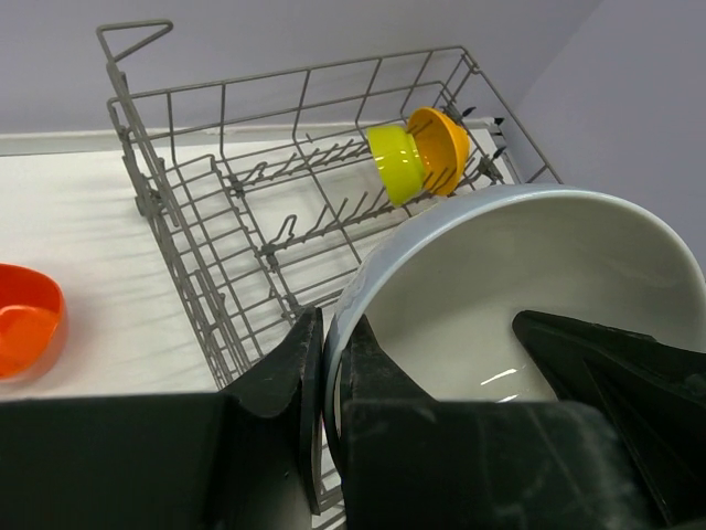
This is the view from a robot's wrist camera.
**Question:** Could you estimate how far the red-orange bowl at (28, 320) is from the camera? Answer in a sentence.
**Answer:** Along the camera's viewing axis, the red-orange bowl at (28, 320) is 46.4 centimetres out.

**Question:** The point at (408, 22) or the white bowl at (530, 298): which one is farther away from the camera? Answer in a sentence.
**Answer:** Between the point at (408, 22) and the white bowl at (530, 298), the one lying at greater depth is the point at (408, 22).

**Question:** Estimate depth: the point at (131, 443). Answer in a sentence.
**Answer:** The point at (131, 443) lies at roughly 3.2 centimetres from the camera.

